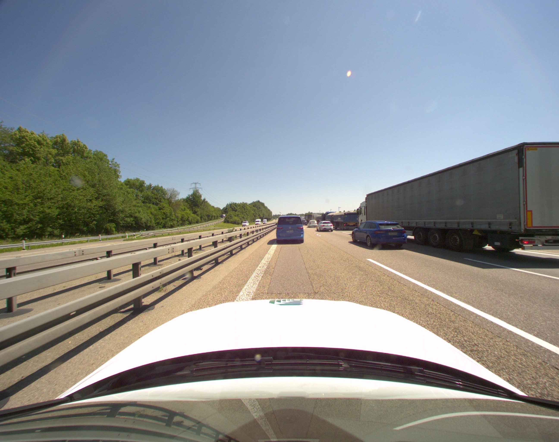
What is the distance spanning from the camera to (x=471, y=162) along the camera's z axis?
8772 mm

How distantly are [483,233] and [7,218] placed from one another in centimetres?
4450

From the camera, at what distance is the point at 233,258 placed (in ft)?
28.5

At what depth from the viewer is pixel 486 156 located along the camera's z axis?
8.04 meters

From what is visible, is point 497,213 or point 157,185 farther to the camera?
point 157,185

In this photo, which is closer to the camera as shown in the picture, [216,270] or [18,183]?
[216,270]

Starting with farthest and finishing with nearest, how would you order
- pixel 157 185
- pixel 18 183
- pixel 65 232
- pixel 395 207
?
pixel 157 185
pixel 65 232
pixel 18 183
pixel 395 207

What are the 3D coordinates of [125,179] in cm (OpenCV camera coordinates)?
(-4728, -1189, 6265)

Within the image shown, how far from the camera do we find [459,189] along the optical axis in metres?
9.40

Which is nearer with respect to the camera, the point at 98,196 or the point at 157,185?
the point at 98,196

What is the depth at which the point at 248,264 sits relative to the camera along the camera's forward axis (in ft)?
24.5

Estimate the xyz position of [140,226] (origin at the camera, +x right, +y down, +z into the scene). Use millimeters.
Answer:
(-35907, 1652, 52365)

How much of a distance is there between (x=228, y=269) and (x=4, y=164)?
46.1 metres

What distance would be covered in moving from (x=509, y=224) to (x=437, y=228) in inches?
147

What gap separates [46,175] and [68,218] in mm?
8028

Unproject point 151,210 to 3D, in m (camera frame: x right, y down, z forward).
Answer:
(-37.51, -2.69, 59.70)

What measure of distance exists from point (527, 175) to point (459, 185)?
112 inches

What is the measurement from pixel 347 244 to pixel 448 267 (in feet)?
22.2

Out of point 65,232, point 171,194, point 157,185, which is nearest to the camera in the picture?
point 65,232

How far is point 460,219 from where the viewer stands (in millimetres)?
9347

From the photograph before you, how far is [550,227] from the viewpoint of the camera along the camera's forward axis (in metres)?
6.69

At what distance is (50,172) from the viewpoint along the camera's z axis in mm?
29583

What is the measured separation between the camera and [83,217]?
3409 centimetres
